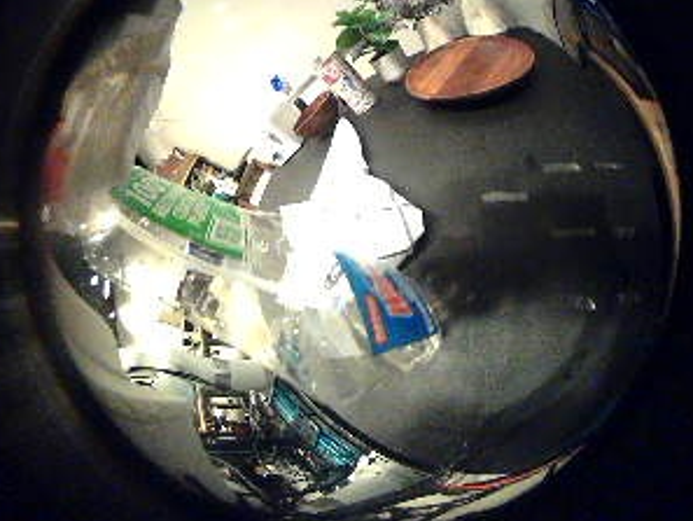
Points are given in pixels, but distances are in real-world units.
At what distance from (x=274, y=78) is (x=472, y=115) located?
64.3 centimetres

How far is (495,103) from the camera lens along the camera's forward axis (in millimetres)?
129

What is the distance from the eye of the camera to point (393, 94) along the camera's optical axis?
0.295m

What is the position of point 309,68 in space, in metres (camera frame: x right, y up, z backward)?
(-0.188, 0.797, -0.454)

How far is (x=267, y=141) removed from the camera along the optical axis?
54.9 cm

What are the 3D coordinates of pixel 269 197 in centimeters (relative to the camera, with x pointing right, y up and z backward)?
(-33.0, 25.0, -67.3)

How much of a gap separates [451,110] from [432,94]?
0.139 ft

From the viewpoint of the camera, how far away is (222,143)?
118.6 cm

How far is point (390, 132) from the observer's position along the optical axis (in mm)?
272

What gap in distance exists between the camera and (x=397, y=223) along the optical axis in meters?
0.182

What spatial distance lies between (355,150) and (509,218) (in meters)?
0.283

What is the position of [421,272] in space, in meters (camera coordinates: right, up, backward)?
(0.084, -0.016, -0.191)

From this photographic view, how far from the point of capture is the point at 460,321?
0.494 ft

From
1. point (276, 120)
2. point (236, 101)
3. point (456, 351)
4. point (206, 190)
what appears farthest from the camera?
point (206, 190)

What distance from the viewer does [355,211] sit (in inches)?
8.40

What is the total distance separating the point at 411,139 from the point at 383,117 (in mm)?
132

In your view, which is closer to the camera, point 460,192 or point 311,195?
point 460,192

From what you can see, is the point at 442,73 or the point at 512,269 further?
the point at 442,73

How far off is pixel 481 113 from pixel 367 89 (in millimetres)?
310

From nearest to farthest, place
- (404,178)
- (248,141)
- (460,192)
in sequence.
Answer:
(460,192) → (404,178) → (248,141)

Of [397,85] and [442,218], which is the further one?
[397,85]

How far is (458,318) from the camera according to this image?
0.153 metres

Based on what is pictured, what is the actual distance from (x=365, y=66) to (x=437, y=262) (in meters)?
0.789
